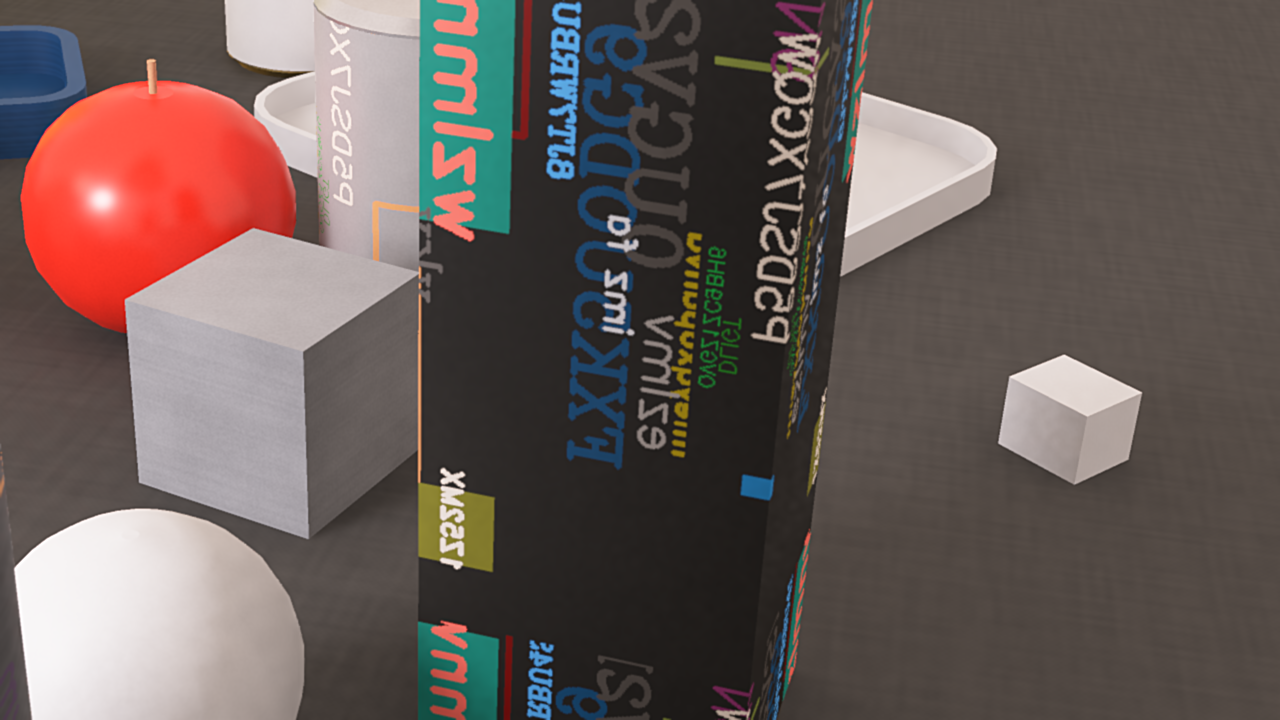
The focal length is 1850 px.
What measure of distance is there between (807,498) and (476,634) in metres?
0.08

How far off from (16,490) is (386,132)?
0.15 metres

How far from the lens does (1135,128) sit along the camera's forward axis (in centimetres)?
82.0

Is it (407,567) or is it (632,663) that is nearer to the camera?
(632,663)

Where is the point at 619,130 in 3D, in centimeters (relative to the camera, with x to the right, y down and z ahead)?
(-0.4, -4.1, 33.2)

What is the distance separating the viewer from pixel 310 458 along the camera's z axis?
1.585ft

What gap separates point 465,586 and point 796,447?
0.245 feet

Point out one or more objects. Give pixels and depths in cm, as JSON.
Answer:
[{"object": "block", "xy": [275, 379], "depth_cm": 47.5}]

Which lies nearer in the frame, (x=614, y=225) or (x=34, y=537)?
(x=614, y=225)

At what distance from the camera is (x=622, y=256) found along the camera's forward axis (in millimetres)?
343

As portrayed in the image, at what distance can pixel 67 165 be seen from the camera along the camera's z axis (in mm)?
549

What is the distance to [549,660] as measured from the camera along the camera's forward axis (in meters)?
0.39

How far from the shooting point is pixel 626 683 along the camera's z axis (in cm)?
38.6

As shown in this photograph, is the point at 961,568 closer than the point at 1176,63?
Yes

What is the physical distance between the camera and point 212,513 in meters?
0.50

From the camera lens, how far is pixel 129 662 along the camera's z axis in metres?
0.35

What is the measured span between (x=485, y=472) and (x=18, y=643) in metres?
0.13

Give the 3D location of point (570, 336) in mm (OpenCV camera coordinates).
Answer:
(-13, -4, 354)
